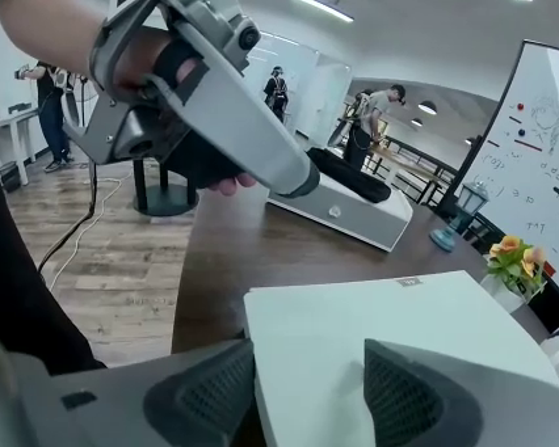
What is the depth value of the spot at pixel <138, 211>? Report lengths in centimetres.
142.8 centimetres
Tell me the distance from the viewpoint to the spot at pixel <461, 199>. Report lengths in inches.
14.3 inches
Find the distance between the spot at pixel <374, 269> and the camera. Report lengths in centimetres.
26.8 centimetres
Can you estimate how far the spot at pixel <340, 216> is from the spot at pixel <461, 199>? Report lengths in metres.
0.339 metres
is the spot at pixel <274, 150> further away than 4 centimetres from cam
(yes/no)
yes
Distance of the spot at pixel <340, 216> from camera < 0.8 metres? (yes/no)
yes
